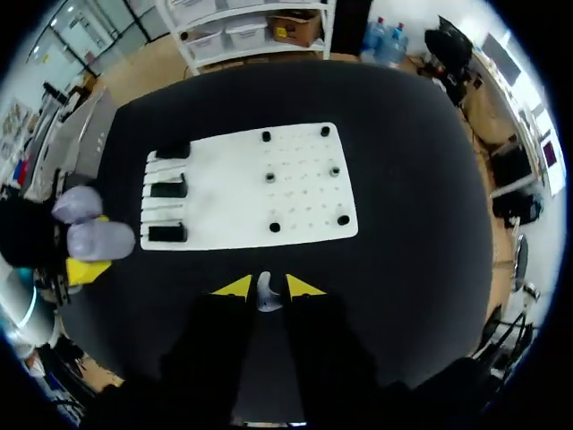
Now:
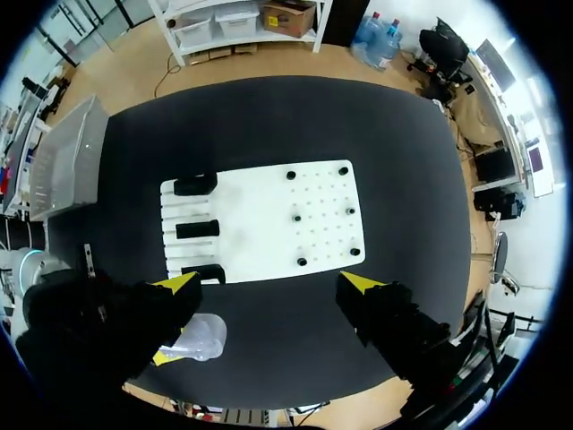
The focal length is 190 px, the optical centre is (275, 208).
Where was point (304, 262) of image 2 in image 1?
[278, 228]
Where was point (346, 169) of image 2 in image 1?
[327, 129]
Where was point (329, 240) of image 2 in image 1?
[309, 205]
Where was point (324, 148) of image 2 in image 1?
[306, 114]
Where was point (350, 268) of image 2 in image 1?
[339, 242]
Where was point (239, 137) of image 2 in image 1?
[222, 110]
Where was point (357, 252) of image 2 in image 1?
[346, 221]
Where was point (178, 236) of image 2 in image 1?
[150, 195]
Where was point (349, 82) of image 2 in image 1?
[336, 61]
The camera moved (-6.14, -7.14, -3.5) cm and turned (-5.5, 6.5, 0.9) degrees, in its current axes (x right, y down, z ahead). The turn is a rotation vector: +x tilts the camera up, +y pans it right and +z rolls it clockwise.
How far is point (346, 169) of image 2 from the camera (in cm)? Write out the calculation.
Same point in image 1: (327, 129)
Lens distortion: too large to triangulate
Depth by eye ~ 26.0 cm
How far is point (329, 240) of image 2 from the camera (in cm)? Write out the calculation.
Same point in image 1: (309, 205)
Lens distortion: small
Without the rotation = (309, 205) rotated by (5.5, -6.5, -0.9) degrees = (287, 186)
Disparity in y = 186 - 240 = -54 px
Pixels from centre = 186 - 208 = -22 px
Depth = (focal length * move down - pixels from centre * move ahead) / disparity = (190 * (-7.14) - (-22) * (-3.5)) / (-54) = (-1356.6 - 77) / (-54) = -1433.6 / (-54) = 26.5 cm
